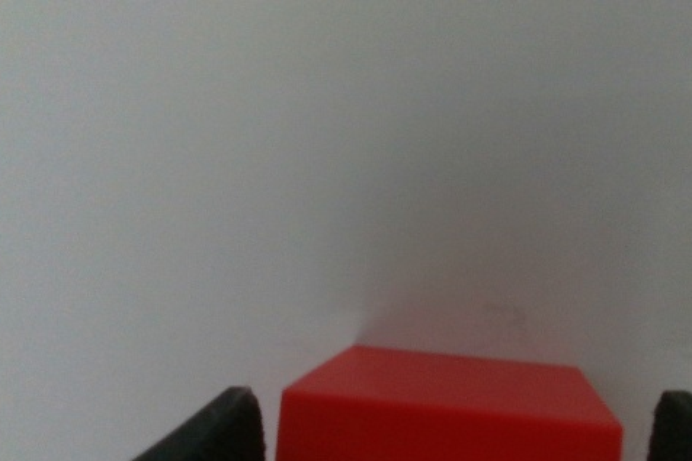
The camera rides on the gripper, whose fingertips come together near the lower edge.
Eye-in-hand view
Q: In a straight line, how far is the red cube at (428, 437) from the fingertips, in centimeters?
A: 2.0
